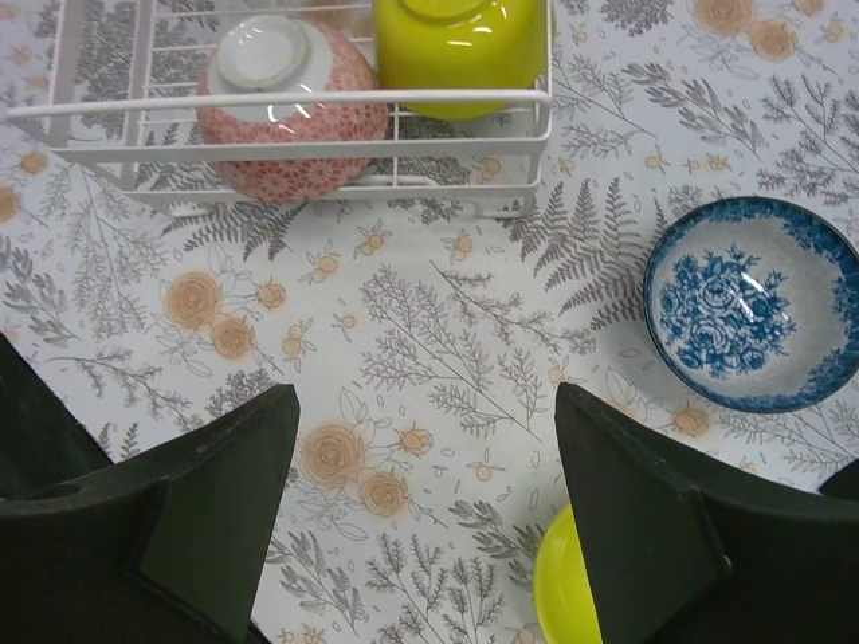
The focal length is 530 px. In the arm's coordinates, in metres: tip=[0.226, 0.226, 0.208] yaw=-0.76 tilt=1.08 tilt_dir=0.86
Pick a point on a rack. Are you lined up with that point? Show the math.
Rack: pixel (165, 157)
Going straight down, the gripper lands at: (455, 418)
Error right in the picture ~ -0.146 m
Error up in the picture ~ 0.130 m
Picture right, in the arm's axes = (cos(yaw), sin(yaw)) = (cos(-0.76), sin(-0.76)) = (0.725, -0.689)
Picture up, in the arm's axes = (-sin(yaw), cos(yaw)) = (0.689, 0.725)
Move = error right * picture right + error up * picture up = -0.146 * (0.725, -0.689) + 0.130 * (0.689, 0.725) = (-0.016, 0.195) m
Goal = tip + move = (0.226, 0.226) + (-0.016, 0.195) = (0.210, 0.421) m
Distance to move = sqrt((-0.016)**2 + 0.195**2) = 0.196 m
Lined up (within 0.02 m)? 0.196 >= 0.02, so no
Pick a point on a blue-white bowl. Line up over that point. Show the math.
Blue-white bowl: pixel (753, 281)
Going straight down, the gripper lands at: (455, 418)
Error right in the picture ~ 0.185 m
Error up in the picture ~ 0.082 m
Picture right, in the arm's axes = (cos(yaw), sin(yaw)) = (cos(-0.76), sin(-0.76)) = (0.725, -0.689)
Picture up, in the arm's axes = (-sin(yaw), cos(yaw)) = (0.689, 0.725)
Move = error right * picture right + error up * picture up = 0.185 * (0.725, -0.689) + 0.082 * (0.689, 0.725) = (0.191, -0.068) m
Goal = tip + move = (0.226, 0.226) + (0.191, -0.068) = (0.417, 0.158) m
Distance to move = sqrt(0.191**2 + (-0.068)**2) = 0.203 m
Lined up before the move (within 0.02 m)? 0.203 >= 0.02, so no
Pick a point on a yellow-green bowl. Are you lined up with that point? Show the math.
Yellow-green bowl: pixel (434, 43)
Going straight down, the gripper lands at: (455, 418)
Error right in the picture ~ -0.005 m
Error up in the picture ~ 0.193 m
Picture right, in the arm's axes = (cos(yaw), sin(yaw)) = (cos(-0.76), sin(-0.76)) = (0.725, -0.689)
Picture up, in the arm's axes = (-sin(yaw), cos(yaw)) = (0.689, 0.725)
Move = error right * picture right + error up * picture up = -0.005 * (0.725, -0.689) + 0.193 * (0.689, 0.725) = (0.129, 0.143) m
Goal = tip + move = (0.226, 0.226) + (0.129, 0.143) = (0.355, 0.369) m
Distance to move = sqrt(0.129**2 + 0.143**2) = 0.193 m
Lined up (within 0.02 m)? 0.193 >= 0.02, so no
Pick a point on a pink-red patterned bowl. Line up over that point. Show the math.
Pink-red patterned bowl: pixel (273, 52)
Going straight down, the gripper lands at: (455, 418)
Error right in the picture ~ -0.089 m
Error up in the picture ~ 0.185 m
Picture right, in the arm's axes = (cos(yaw), sin(yaw)) = (cos(-0.76), sin(-0.76)) = (0.725, -0.689)
Picture up, in the arm's axes = (-sin(yaw), cos(yaw)) = (0.689, 0.725)
Move = error right * picture right + error up * picture up = -0.089 * (0.725, -0.689) + 0.185 * (0.689, 0.725) = (0.063, 0.195) m
Goal = tip + move = (0.226, 0.226) + (0.063, 0.195) = (0.289, 0.421) m
Distance to move = sqrt(0.063**2 + 0.195**2) = 0.205 m
Lined up before the move (within 0.02 m)? 0.205 >= 0.02, so no
